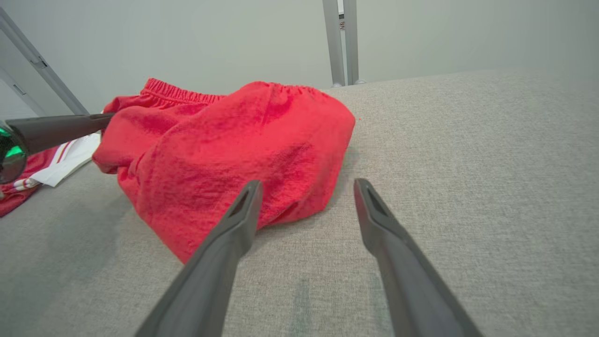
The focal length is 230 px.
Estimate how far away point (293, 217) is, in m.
0.181
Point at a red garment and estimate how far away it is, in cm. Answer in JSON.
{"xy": [192, 143], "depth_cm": 16.5}
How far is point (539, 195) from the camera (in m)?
0.166
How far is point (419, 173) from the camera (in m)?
0.201
